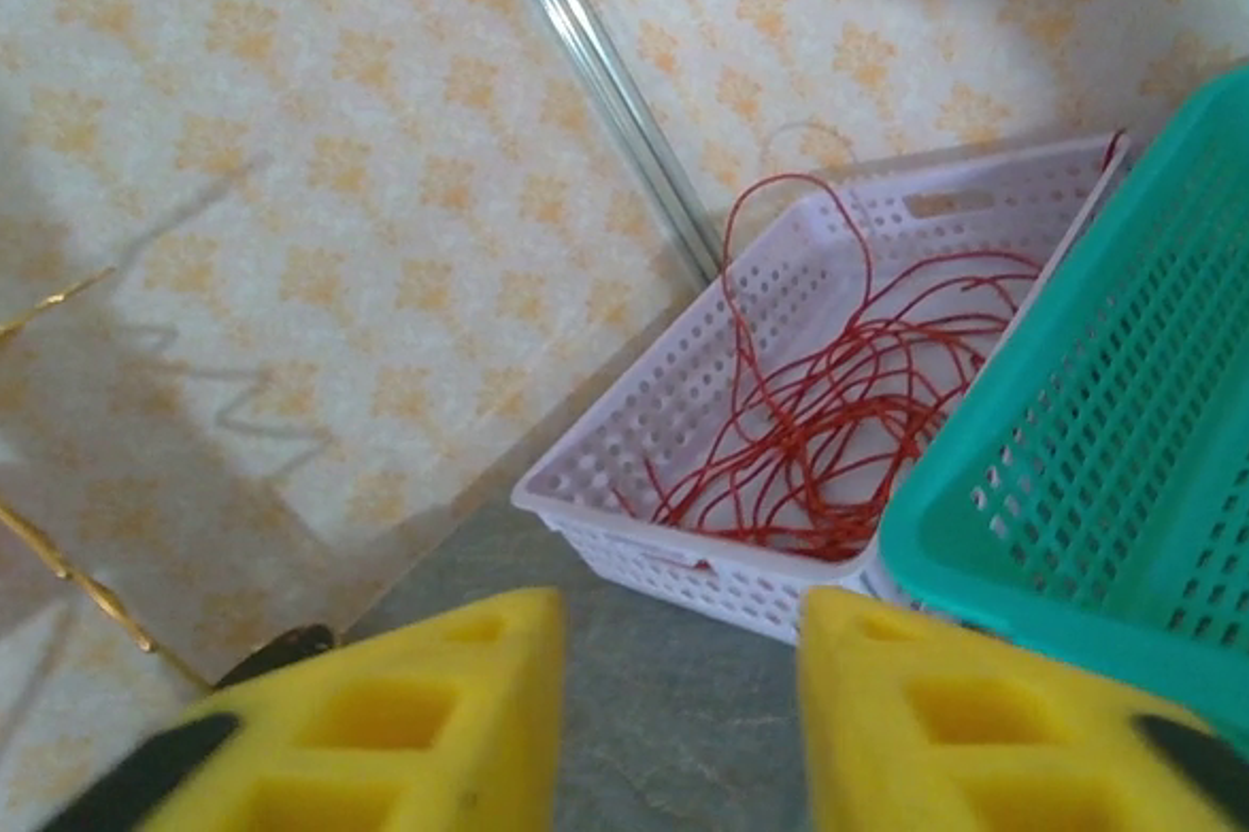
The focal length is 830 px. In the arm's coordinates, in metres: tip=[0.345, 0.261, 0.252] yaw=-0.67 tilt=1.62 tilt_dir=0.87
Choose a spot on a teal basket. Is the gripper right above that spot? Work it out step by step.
Teal basket: pixel (1128, 503)
Spot straight below the gripper: below the picture
Offset right in the picture ≈ 0.098 m
Offset up in the picture ≈ 0.203 m
Picture right, in the arm's axes = (cos(yaw), sin(yaw)) = (cos(-0.67), sin(-0.67)) = (0.784, -0.621)
Picture up, in the arm's axes = (-sin(yaw), cos(yaw)) = (0.621, 0.784)
Move = offset right * picture right + offset up * picture up = 0.098 * (0.784, -0.621) + 0.203 * (0.621, 0.784) = (0.203, 0.098) m
New position = tip + move = (0.345, 0.261) + (0.203, 0.098) = (0.548, 0.359) m
Length of the move = sqrt(0.203^2 + 0.098^2) = 0.225 m
Lined up (within 0.02 m)? 0.225 >= 0.02, so no
